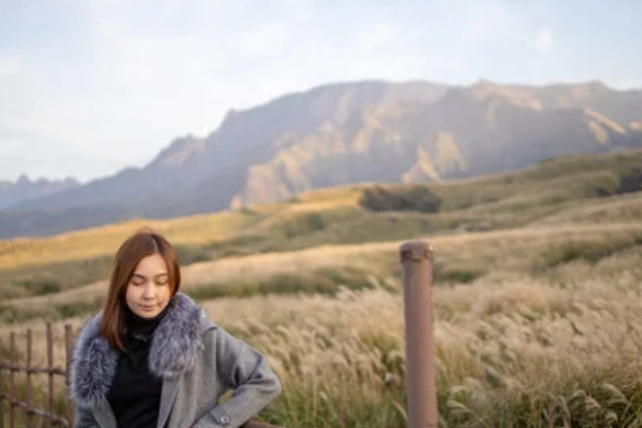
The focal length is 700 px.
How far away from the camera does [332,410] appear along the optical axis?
6208 mm

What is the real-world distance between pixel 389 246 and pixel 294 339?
112 ft

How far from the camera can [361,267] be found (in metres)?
33.4

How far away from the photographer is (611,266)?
18.8 m

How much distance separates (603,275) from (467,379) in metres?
12.9

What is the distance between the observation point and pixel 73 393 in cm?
292

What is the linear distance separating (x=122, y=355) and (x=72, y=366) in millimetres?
211

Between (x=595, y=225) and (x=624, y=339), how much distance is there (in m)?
32.5

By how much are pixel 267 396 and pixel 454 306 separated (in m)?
10.5

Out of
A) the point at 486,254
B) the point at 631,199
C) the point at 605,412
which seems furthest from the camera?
the point at 631,199

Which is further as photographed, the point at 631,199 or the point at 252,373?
the point at 631,199

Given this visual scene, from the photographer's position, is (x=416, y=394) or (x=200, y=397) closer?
(x=416, y=394)

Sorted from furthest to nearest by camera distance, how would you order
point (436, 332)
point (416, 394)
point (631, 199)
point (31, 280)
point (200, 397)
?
point (31, 280)
point (631, 199)
point (436, 332)
point (200, 397)
point (416, 394)

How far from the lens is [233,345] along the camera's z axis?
121 inches

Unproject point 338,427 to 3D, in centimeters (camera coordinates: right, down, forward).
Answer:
(16, 191, 623)

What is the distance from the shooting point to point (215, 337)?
3.05 metres

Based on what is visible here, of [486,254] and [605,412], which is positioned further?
[486,254]

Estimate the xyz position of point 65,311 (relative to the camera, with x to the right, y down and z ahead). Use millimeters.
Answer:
(-13373, 5126, 36816)

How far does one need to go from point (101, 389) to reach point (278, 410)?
3935mm

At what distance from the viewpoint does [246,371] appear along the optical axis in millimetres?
3028

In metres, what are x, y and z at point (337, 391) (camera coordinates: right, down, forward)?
(0.15, 1.65, 6.49)

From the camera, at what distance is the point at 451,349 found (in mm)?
7102

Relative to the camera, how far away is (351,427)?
6.23 meters
